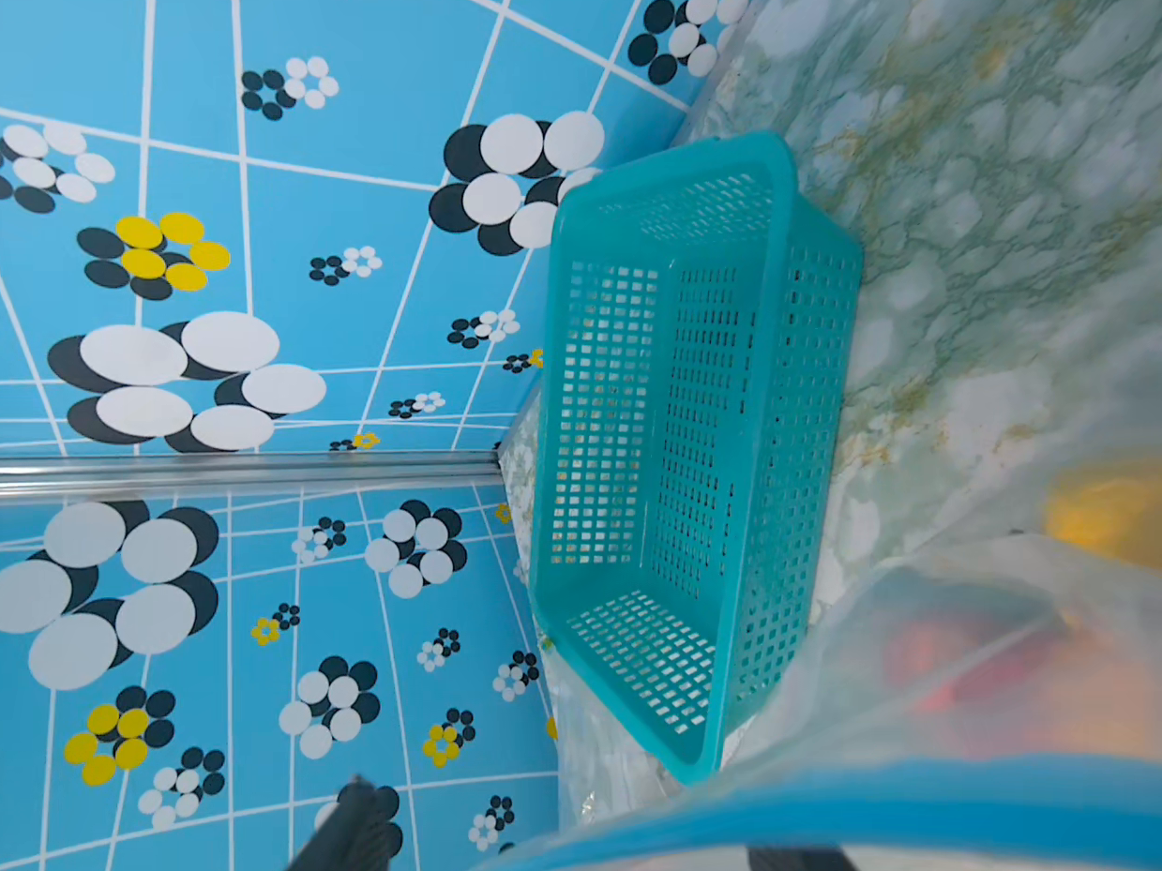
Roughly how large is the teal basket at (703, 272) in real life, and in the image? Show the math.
Physical span: about 34.5 cm
Opposite edges: (634, 734), (724, 140)
Span in pixels = sqrt((724 - 634)^2 + (734 - 140)^2) = 601 px
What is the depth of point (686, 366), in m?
0.536
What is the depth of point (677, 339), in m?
0.546
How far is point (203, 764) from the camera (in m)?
0.680
